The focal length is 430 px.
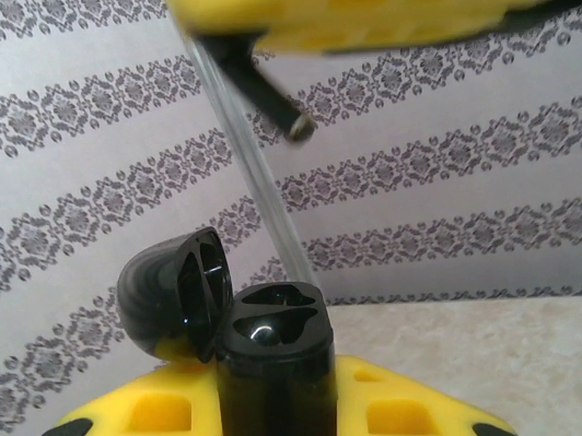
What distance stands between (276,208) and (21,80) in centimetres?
45.9

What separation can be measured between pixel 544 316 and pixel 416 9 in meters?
0.589

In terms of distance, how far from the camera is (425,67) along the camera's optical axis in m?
0.595

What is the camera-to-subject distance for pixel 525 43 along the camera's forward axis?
0.526 metres

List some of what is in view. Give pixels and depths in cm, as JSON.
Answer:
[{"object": "black earbud", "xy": [264, 95], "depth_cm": 7.4}, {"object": "open black case", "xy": [269, 391], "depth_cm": 6.3}]

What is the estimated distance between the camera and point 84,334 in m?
0.535

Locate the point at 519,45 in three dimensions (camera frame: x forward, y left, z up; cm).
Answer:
(53.0, -27.9, 21.1)

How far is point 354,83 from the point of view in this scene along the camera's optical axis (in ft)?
2.150

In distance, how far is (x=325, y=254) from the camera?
0.835m

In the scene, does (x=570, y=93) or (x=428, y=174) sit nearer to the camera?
(x=570, y=93)

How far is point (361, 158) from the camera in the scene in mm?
706

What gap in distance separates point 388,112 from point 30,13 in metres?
0.507

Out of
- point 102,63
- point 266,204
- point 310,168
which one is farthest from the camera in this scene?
point 266,204

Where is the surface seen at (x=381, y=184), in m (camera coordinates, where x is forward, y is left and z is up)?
(0.710, -0.147, 0.055)

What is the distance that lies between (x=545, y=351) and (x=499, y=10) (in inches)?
20.83

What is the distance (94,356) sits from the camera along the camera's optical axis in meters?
0.539

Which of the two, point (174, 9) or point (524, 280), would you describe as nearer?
point (174, 9)

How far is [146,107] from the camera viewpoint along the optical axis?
2.172 ft
